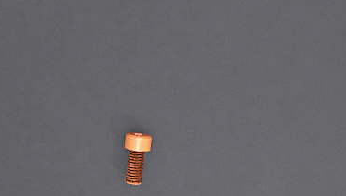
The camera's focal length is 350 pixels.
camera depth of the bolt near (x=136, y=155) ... 40.4 centimetres
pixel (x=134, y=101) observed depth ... 42.5 centimetres
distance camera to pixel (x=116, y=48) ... 42.0 centimetres
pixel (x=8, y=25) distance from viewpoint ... 40.1 centimetres
